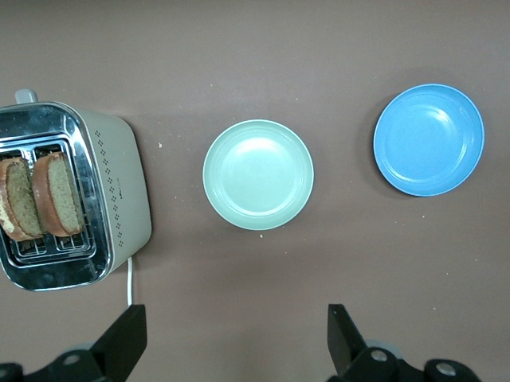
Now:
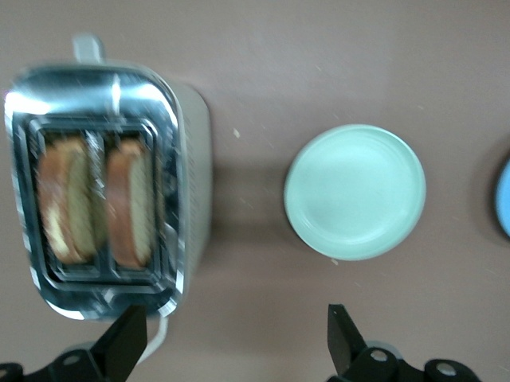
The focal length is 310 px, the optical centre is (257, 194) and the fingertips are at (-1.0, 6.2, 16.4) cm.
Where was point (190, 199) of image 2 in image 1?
[105, 186]
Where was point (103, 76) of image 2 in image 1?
[28, 110]
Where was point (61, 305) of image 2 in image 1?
[22, 280]
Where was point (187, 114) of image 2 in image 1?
[96, 129]
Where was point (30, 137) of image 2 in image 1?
out of view
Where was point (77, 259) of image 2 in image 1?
[23, 235]
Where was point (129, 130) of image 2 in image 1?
[51, 144]
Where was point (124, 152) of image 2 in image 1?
[46, 156]
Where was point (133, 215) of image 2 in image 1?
[56, 198]
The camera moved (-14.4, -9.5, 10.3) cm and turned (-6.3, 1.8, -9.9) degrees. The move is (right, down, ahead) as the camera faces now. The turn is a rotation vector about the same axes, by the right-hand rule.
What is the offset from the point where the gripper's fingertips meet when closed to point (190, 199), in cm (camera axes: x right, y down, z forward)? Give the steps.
Same point in image 1: (105, 186)
Lens distortion: small
Corrected for the turn = (105, 186) rotated by (6.3, -1.8, 9.9) degrees = (97, 124)
Parallax in x = 97 - 190 = -93 px
Pixels from centre = 97 - 257 = -160 px
Depth = (focal length * move right - pixels from centre * move ahead) / parallax = (310 * (-14.4) - (-160) * 10.3) / (-93) = (-4464 - (-1648)) / (-93) = -2816 / (-93) = 30.3 cm
Right of the camera = (x - centre x) * depth / focal length = (190 - 257) * 30.3 / 310 = -6.5 cm
Down from the camera = (y - centre y) * depth / focal length = (199 - 194) * 30.3 / 310 = 0.5 cm
From the fingertips = (right, down, depth) - fingertips = (-6.5, 0.5, 30.3) - (-1.0, 6.2, 16.4) = (-5.5, -5.7, 13.9) cm
Between the fingers? no
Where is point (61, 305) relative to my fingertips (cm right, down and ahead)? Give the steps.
Same point in image 1: (22, 280)
Lens distortion: small
Corrected for the turn = (22, 280) rotated by (6.3, -1.8, 9.9) degrees = (2, 204)
Parallax in y = 204 - 305 = -101 px
Pixels from centre = 204 - 194 = 10 px
Depth = (focal length * move down - pixels from centre * move ahead) / parallax = (310 * (-9.5) - 10 * 10.3) / (-101) = (-2945 - 103) / (-101) = -3048 / (-101) = 30.2 cm
Right of the camera ≈ -19.4 cm
Down from the camera ≈ 10.9 cm
From the fingertips = (right, down, depth) - fingertips = (-19.4, 10.9, 30.2) - (-1.0, 6.2, 16.4) = (-18.4, 4.7, 13.8) cm
Between the fingers? no
